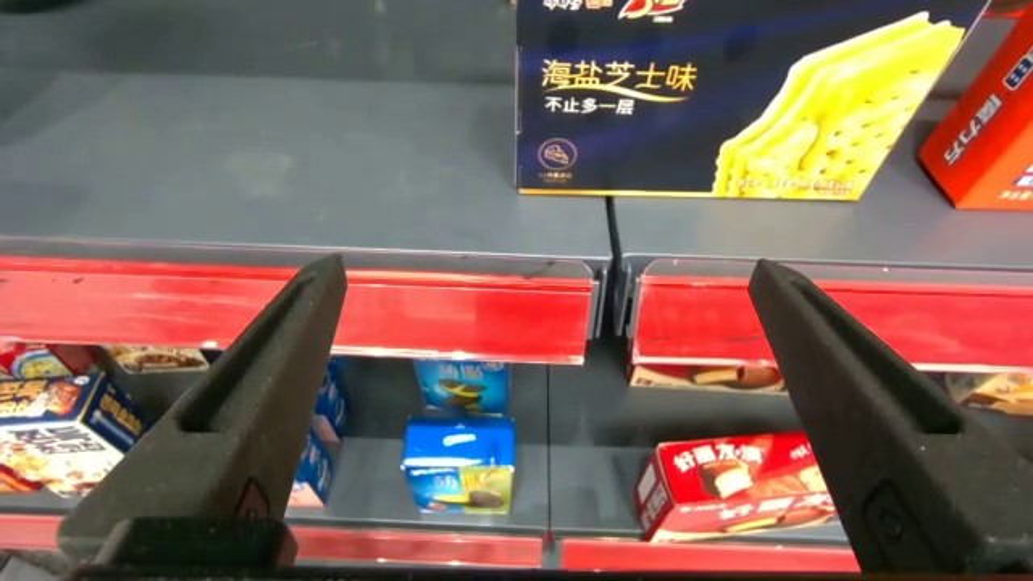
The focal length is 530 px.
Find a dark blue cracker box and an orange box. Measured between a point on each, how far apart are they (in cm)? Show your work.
Dark blue cracker box: pixel (313, 475), depth ≈ 51.8 cm
Orange box: pixel (977, 147), depth ≈ 23.2 cm
Difference across the image ≈ 46.6 cm
Depth difference = 51.8 - 23.2 = 28.6 cm
Distance = sqrt(difference across the image^2 + depth difference^2) = sqrt(46.6^2 + 28.6^2) = 54.7 cm
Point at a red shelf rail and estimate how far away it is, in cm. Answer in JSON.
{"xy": [501, 317], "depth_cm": 22.8}
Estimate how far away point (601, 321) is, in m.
0.231
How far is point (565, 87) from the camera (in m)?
0.210
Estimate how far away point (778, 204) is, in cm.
24.5
